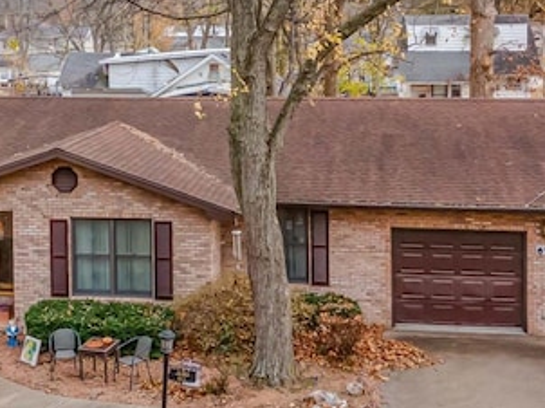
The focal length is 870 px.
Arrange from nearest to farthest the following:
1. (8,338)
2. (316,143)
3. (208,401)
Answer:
1. (208,401)
2. (8,338)
3. (316,143)

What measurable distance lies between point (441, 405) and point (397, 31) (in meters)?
5.95

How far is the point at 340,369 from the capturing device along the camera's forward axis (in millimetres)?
14448

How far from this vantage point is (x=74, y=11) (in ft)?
56.6

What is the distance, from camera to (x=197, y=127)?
19.6 m

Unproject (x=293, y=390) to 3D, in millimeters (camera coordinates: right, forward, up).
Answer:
(300, 13290, -2806)

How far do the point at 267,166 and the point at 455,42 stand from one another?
42.6 meters

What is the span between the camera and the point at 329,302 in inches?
652

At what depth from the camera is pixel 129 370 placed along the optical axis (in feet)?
46.6

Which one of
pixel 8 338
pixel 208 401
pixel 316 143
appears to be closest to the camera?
pixel 208 401

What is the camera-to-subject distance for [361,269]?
17223mm

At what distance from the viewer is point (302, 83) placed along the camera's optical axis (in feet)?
41.1

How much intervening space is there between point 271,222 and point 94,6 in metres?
5.31

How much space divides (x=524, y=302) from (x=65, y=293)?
872 centimetres

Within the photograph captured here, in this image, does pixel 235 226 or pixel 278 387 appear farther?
pixel 235 226

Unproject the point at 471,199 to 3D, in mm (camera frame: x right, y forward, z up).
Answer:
(3737, 16639, 96)

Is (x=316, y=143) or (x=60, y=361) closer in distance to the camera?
(x=60, y=361)

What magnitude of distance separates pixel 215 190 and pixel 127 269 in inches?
87.7

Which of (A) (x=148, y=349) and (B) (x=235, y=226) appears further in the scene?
(B) (x=235, y=226)

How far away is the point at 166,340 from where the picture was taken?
10.2m

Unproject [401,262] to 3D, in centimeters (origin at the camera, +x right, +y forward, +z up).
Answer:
(251, 1731, -114)

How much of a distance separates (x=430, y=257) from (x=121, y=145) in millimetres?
6428

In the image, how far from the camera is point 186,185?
15895 millimetres
